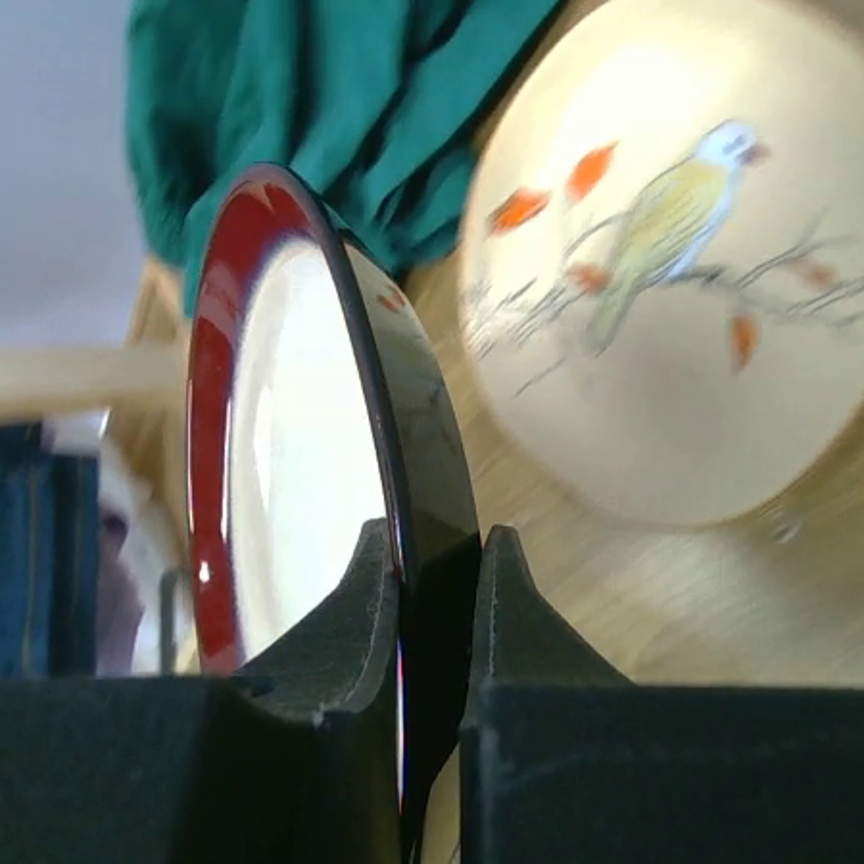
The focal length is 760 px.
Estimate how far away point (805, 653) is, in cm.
28.5
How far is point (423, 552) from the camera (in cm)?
10.9
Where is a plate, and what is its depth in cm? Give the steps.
Pixel: (703, 221)
Edges: (538, 460), (849, 33)
Apparent span = √((849 - 538)² + (460 - 33)²) = 528 px
Actual span ≈ 19.0 cm
Distance from the camera = focal length × actual span / apparent span = 760 × 19.0 / 528 = 27.3 cm
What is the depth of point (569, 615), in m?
0.370
